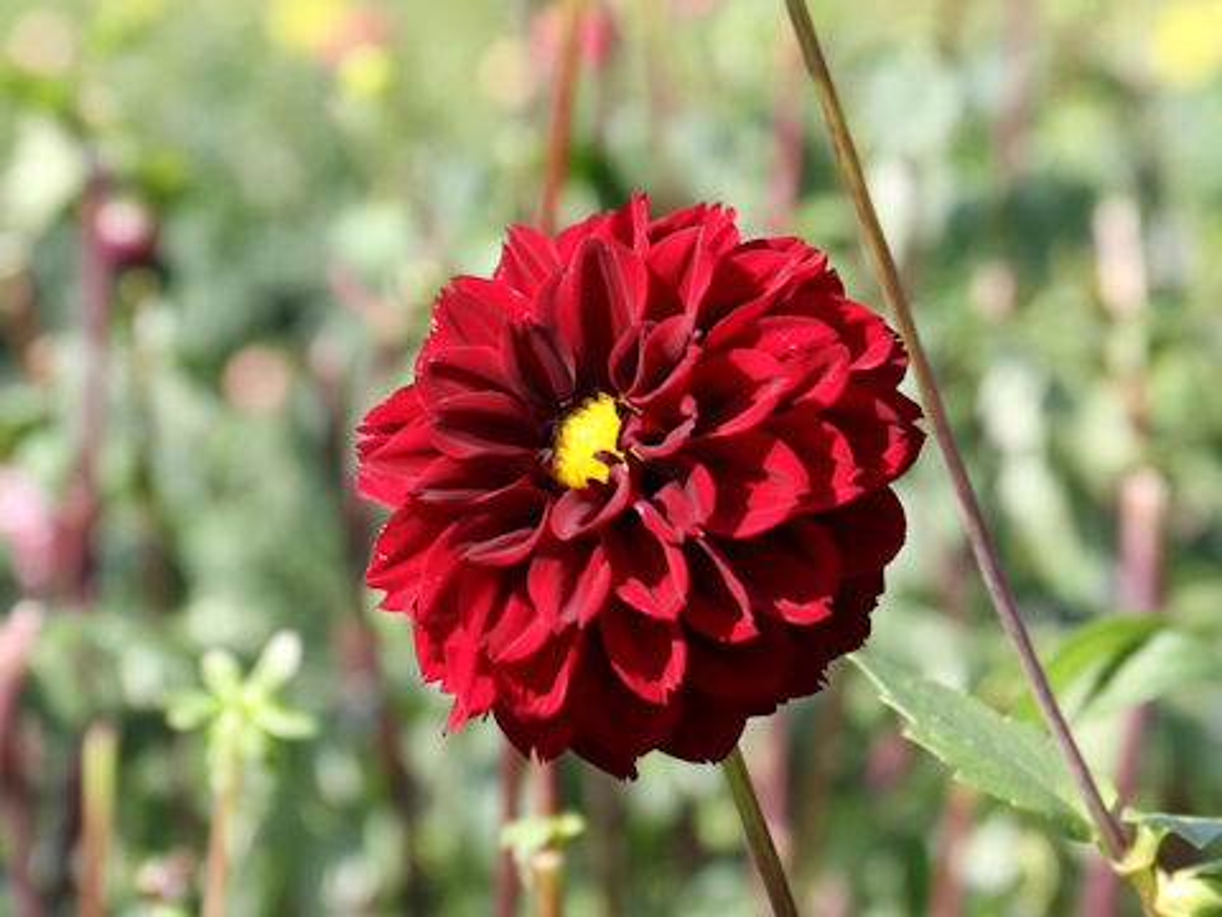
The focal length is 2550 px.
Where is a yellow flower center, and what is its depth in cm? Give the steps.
Position in the image: (586, 441)
Edge pixels: (566, 485), (604, 393)
Size in the image = sqrt((604 - 566)^2 + (485 - 393)^2) = 100 px
Actual size ≈ 1.7 cm
Distance = focal length * actual size / size in the image = 2550 * 1.7 / 100 = 43.4 cm
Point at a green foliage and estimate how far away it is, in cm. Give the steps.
Position in the image: (981, 745)
Edge pixels: (854, 655), (1093, 829)
Size in the image = sqrt((1093 - 854)^2 + (829 - 655)^2) = 296 px
Actual size ≈ 5.1 cm
Distance = focal length * actual size / size in the image = 2550 * 5.1 / 296 = 43.9 cm
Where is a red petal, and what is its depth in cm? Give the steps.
Position in the image: (596, 304)
Edge pixels: (584, 380), (612, 243)
Size in the image = sqrt((612 - 584)^2 + (380 - 243)^2) = 140 px
Actual size ≈ 2.3 cm
Distance = focal length * actual size / size in the image = 2550 * 2.3 / 140 = 41.9 cm
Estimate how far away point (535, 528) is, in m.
0.410
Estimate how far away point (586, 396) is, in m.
0.433
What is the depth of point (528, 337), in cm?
41.8
